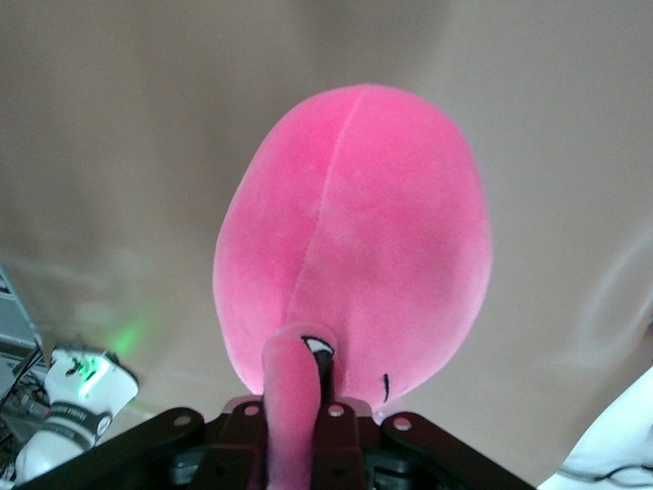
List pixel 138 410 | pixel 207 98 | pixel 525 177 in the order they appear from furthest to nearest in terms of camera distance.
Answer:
pixel 138 410
pixel 207 98
pixel 525 177

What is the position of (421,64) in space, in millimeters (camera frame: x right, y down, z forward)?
(93, -186, 397)

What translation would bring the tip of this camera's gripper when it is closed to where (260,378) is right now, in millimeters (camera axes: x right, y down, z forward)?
(-19, -8, 2)

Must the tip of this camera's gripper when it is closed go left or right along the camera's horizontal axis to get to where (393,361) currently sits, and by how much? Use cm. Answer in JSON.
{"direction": "right", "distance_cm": 3.9}

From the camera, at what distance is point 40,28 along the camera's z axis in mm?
465

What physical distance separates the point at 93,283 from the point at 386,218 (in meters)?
0.743

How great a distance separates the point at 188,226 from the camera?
0.598 meters

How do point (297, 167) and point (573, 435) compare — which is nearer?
point (297, 167)

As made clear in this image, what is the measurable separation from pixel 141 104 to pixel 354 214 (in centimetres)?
43.9

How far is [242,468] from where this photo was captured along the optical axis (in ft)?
0.292

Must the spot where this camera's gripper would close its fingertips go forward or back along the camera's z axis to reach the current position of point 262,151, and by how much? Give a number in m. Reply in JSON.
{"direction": "forward", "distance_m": 0.031}

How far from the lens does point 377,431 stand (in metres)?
0.117

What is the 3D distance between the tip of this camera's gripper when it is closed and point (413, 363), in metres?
0.053

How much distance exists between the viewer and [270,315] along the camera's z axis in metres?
0.167

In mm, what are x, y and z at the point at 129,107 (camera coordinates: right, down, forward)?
(-256, -181, 500)

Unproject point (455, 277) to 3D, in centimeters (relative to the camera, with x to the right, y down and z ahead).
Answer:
(5.8, 1.3, 18.3)

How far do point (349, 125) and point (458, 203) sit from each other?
62 mm

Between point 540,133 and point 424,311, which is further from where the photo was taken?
point 540,133

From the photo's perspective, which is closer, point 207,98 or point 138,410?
point 207,98

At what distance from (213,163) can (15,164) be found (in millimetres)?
344

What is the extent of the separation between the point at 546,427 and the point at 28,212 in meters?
0.973

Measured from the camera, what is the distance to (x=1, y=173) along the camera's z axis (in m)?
0.624

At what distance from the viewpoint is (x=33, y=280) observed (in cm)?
78.7

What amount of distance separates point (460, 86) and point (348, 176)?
0.953ft

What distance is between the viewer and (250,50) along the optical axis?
0.427m

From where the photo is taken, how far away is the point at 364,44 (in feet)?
1.306

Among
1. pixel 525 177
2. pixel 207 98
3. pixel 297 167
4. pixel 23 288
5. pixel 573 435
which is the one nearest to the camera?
pixel 297 167
